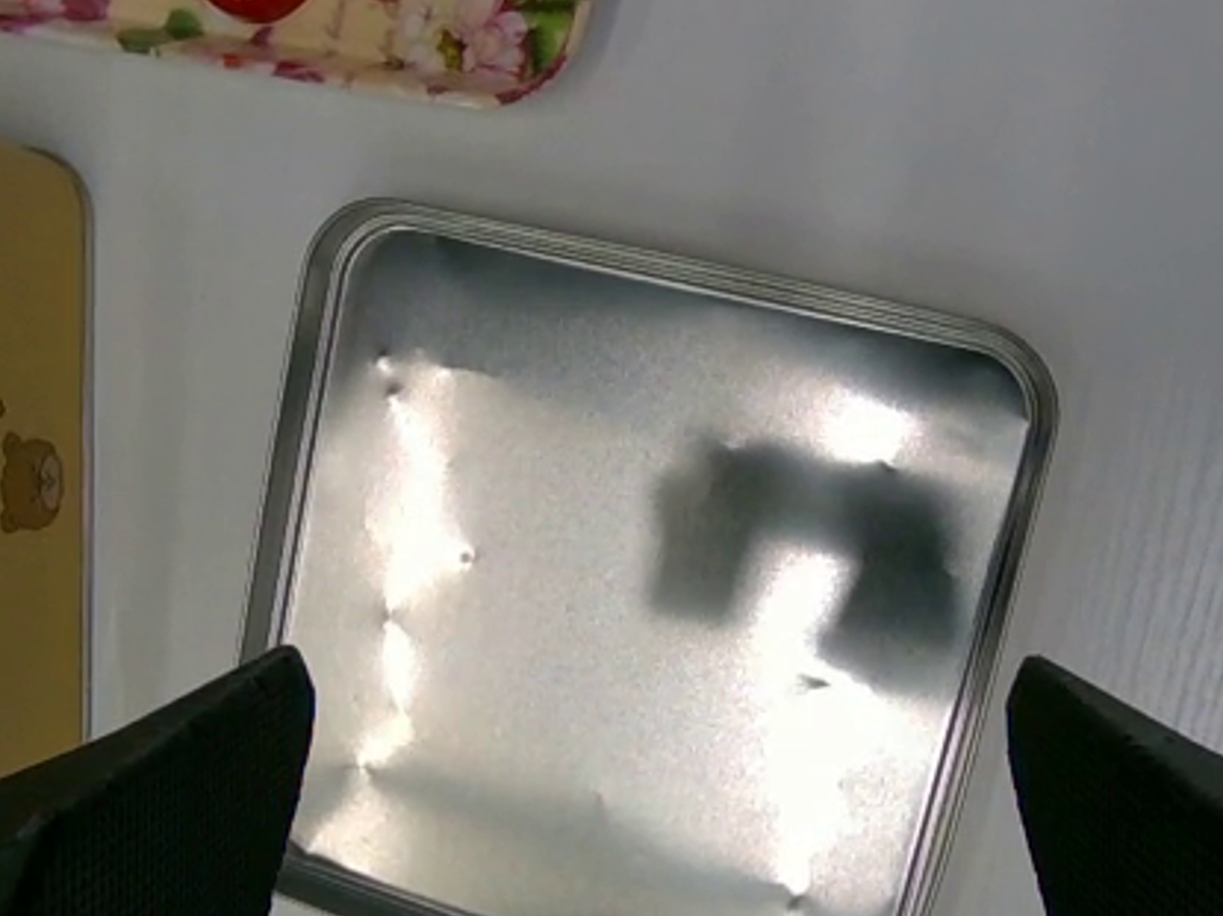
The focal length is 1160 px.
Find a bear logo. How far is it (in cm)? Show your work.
Location: (33, 466)
Edges: (32, 440), (32, 528)
Apparent span = 528 - 440 = 88 px
Physical span ≈ 2.3 cm
Depth = focal length * physical span / apparent span = 1160 * 2.3 / 88 = 30.3 cm
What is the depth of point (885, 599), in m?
0.273
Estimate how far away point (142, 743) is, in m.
0.109
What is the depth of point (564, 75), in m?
0.278
